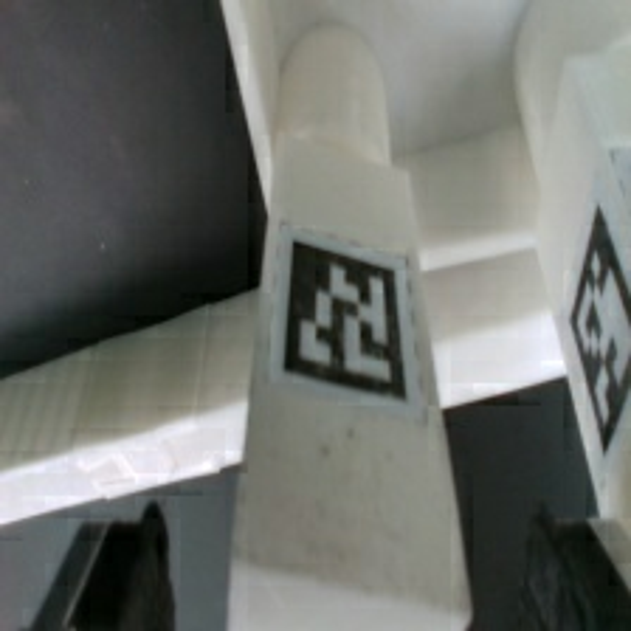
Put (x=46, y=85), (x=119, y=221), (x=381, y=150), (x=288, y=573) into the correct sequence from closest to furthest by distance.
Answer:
(x=288, y=573), (x=381, y=150), (x=46, y=85), (x=119, y=221)

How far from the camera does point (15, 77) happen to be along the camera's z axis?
13.5 centimetres

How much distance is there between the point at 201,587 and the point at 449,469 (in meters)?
0.255

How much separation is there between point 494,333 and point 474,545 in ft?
0.486

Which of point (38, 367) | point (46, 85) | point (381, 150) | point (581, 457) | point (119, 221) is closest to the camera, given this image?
point (381, 150)

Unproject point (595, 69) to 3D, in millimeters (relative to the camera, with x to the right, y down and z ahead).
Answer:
(60, -29, 96)

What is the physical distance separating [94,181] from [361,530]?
130mm

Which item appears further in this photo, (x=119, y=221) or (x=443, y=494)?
(x=119, y=221)

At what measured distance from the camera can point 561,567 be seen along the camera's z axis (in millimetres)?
71

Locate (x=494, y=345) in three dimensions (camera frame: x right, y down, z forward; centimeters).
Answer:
(5.4, 0.6, 13.9)

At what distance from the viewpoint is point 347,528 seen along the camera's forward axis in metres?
0.061

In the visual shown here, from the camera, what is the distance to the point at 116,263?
0.168 m

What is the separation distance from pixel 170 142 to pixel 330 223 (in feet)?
0.251

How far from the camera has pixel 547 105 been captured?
0.110m

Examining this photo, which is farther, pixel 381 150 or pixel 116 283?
pixel 116 283

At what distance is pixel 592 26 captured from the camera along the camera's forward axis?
103 millimetres

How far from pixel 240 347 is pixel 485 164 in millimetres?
91

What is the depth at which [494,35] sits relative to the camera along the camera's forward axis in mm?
126

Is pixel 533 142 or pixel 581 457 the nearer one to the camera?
pixel 533 142

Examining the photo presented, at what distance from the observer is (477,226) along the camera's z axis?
12.7 centimetres

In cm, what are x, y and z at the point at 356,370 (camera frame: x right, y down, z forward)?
(0.6, 0.6, 7.5)

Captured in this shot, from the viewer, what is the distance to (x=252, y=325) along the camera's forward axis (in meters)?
0.168

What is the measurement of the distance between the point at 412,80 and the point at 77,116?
0.343 ft
